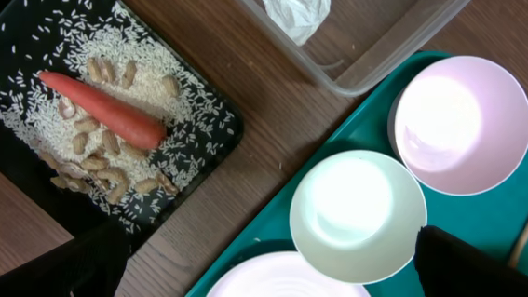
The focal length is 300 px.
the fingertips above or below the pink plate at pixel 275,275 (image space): above
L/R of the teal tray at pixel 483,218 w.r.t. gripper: right
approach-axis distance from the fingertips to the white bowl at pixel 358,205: 16 cm
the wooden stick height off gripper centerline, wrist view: down 18 cm
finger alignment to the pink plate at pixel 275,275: right 0 cm, down 19 cm
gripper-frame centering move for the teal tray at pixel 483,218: right 22 cm, down 14 cm
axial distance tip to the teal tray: 17 cm
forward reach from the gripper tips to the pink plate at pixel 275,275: 14 cm
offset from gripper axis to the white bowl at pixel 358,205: right 8 cm, down 12 cm
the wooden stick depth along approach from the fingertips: 15 cm
